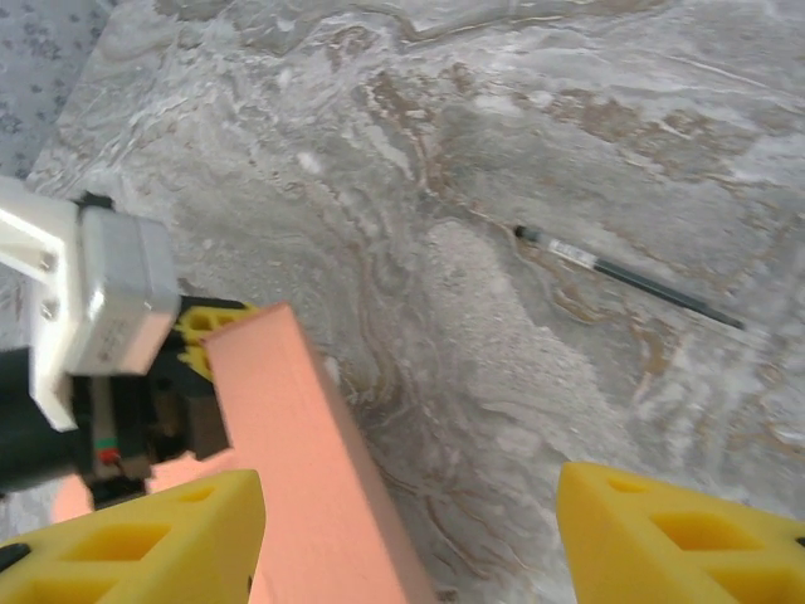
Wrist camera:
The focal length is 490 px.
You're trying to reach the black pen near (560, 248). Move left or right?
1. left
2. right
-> 2
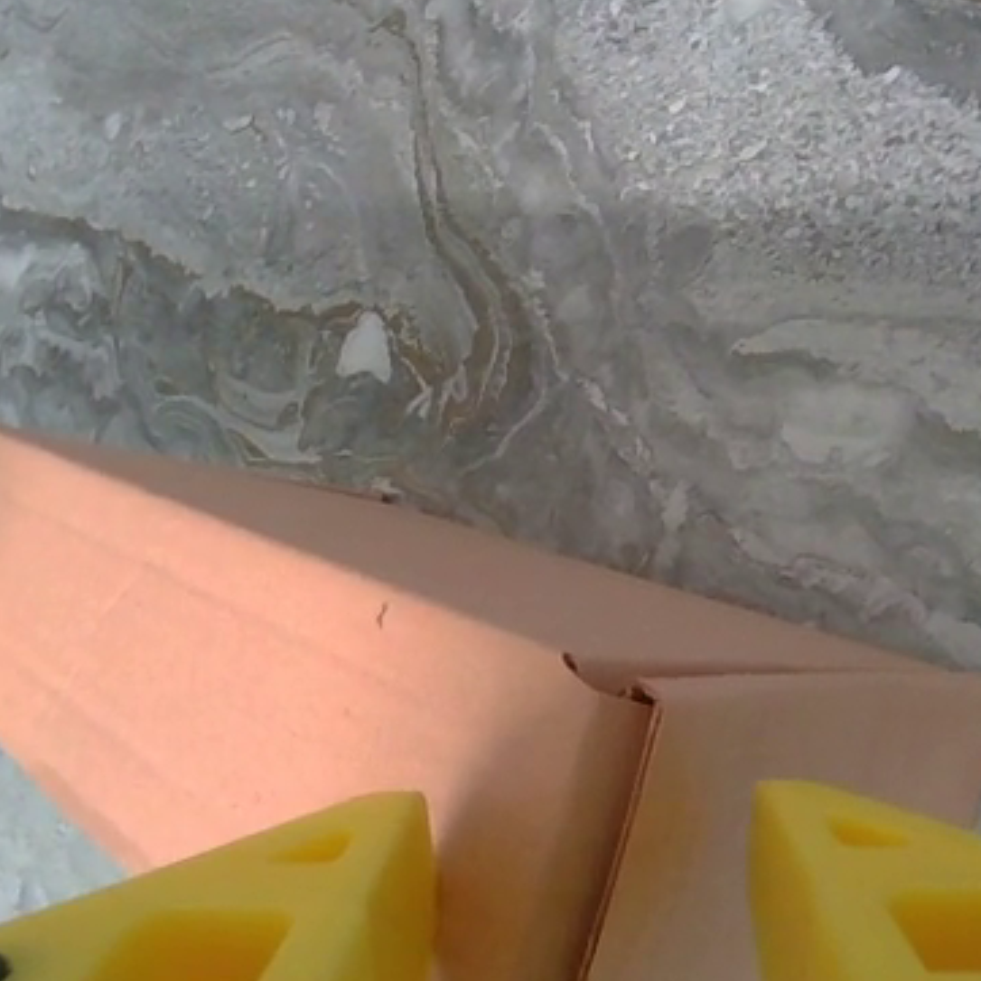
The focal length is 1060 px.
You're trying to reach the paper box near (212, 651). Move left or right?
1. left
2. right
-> 1
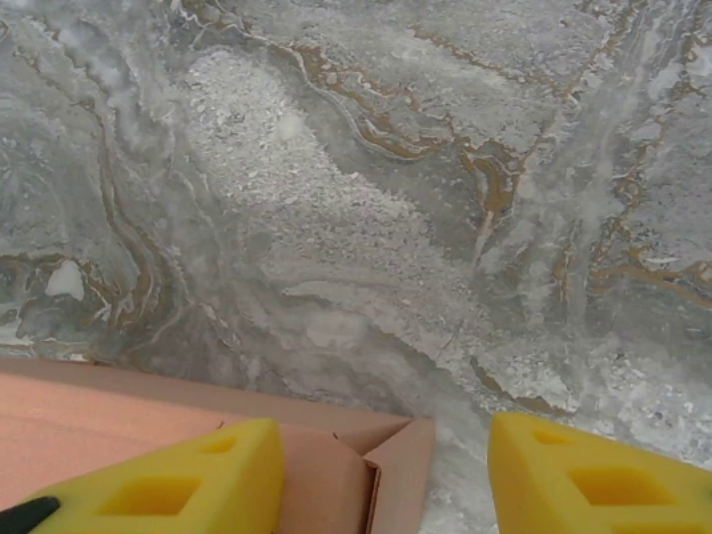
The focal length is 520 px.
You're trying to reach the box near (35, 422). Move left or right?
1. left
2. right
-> 1
